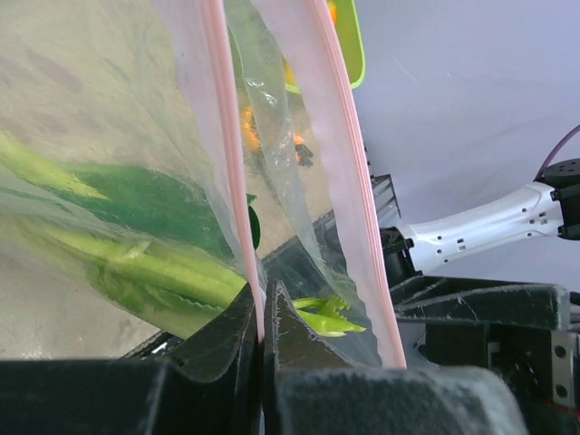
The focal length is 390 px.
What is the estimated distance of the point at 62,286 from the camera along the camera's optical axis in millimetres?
342

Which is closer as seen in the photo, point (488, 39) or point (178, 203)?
point (178, 203)

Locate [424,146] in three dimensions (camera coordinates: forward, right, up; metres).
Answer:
(0.768, 0.264, 0.140)

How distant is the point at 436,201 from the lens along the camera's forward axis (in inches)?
31.36

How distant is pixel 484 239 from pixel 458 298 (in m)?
0.319

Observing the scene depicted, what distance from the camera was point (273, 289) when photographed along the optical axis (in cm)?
12.4

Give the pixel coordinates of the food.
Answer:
(142, 263)

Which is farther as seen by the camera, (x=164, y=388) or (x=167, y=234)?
(x=167, y=234)

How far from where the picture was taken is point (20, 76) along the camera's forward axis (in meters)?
0.300

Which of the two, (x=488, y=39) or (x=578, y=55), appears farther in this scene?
(x=488, y=39)

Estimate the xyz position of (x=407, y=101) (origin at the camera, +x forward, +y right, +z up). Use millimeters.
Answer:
(756, 227, 223)

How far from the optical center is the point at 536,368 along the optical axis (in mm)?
216

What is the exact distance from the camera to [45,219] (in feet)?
0.840

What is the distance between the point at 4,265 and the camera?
1.018 ft

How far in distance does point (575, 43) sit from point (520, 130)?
5.63 inches

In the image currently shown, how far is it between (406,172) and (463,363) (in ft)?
1.982

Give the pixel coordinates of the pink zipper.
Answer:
[229,154]

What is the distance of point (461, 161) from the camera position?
2.422 ft

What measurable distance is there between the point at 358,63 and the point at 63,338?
0.559m
